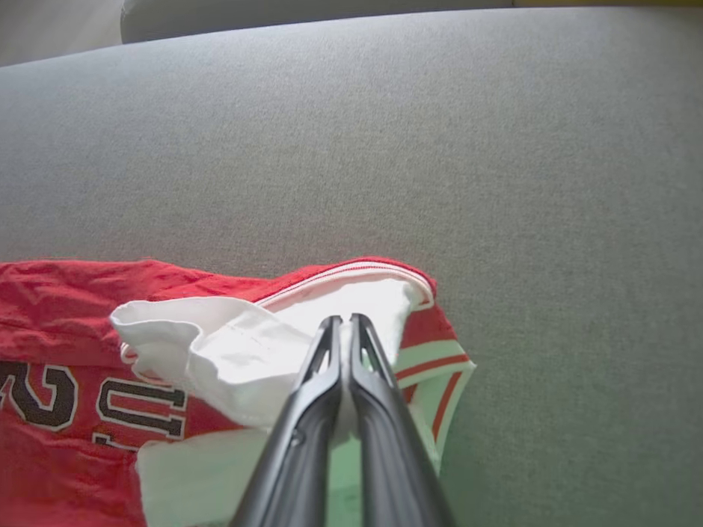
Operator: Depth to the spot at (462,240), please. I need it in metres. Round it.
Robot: 0.22 m.
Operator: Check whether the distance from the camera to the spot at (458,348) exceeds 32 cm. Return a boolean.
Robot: False
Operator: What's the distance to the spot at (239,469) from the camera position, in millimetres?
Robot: 161 mm.
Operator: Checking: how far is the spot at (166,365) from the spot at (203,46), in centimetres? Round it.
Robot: 34 cm.
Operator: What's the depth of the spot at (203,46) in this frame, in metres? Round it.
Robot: 0.36 m.
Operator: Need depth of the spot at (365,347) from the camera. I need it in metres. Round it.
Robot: 0.09 m.
